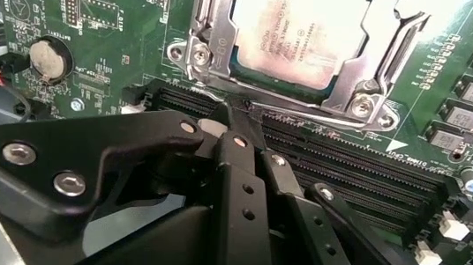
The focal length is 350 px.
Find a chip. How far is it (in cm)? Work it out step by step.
Pixel: (297, 18)
Opposite edges: (235, 4), (364, 39)
Apparent span = sqrt((364 - 235)**2 + (39 - 4)**2) = 134 px
True span ~ 4.9 cm
Depth = focal length * true span / apparent span = 350 * 4.9 / 134 = 12.8 cm
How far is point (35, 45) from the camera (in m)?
0.17
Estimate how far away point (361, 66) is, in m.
0.13
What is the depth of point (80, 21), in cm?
16.4
